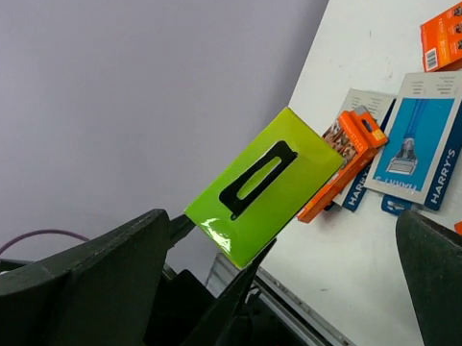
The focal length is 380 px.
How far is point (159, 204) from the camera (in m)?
0.82
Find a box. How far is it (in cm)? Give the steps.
Pixel: (429, 121)
Endpoints: (396, 213), (447, 72)
Apparent size = sqrt((447 - 396)**2 + (213 - 72)**2) = 150 px
Actual size ~ 20.7 cm
Distance from the camera = focal length * actual size / apparent size = 380 * 20.7 / 150 = 52.4 cm
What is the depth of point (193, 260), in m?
0.88
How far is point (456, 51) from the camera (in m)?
0.53
